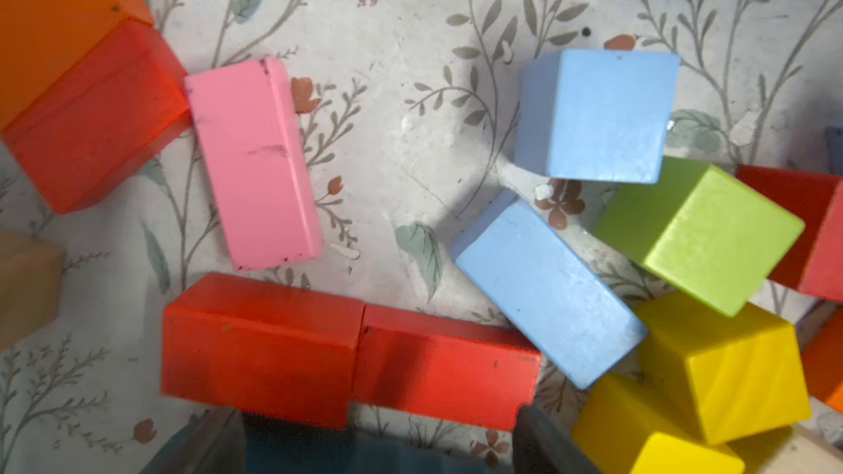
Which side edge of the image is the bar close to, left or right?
Right.
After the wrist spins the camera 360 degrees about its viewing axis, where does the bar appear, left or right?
Right.
